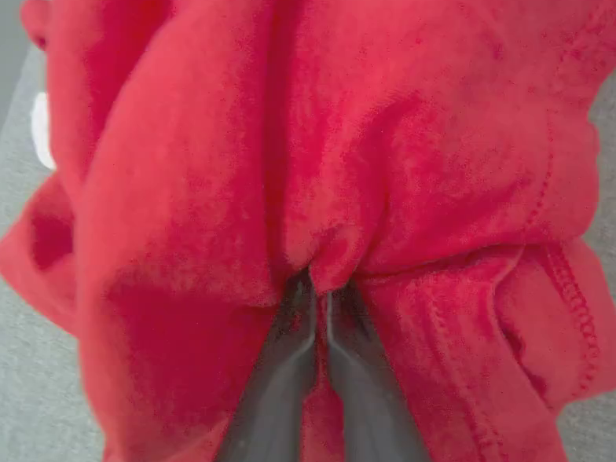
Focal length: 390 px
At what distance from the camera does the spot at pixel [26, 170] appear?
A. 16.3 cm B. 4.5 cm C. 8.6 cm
A
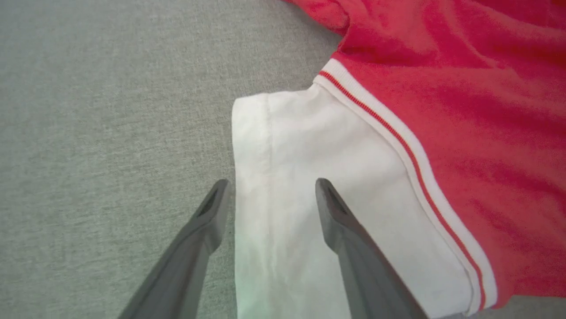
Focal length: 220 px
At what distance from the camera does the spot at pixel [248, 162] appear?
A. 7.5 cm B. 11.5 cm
B
